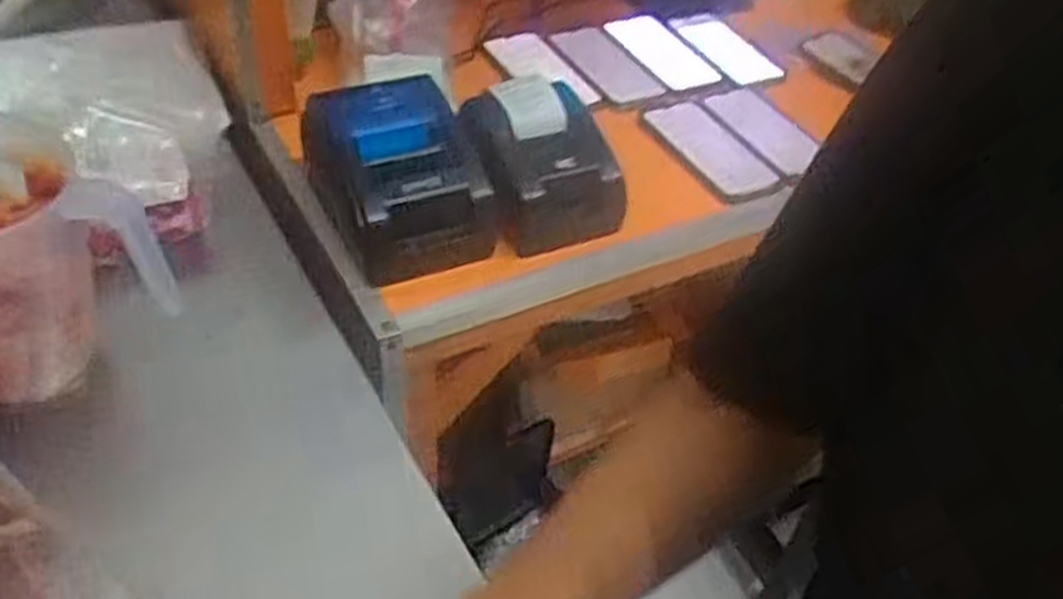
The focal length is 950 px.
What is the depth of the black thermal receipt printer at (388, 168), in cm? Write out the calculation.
Edges: (370, 83), (423, 276)
Actual span ≈ 18.1 cm
Span in the image = √((423 - 370)² + (276 - 83)²) = 200 px
Depth = focal length × actual span / span in the image = 950 × 18.1 / 200 = 86.0 cm
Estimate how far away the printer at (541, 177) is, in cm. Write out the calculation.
Edges: (514, 78), (576, 244)
Actual span ≈ 16.9 cm
Span in the image = √((576 - 514)² + (244 - 78)²) = 177 px
Depth = focal length × actual span / span in the image = 950 × 16.9 / 177 = 90.7 cm
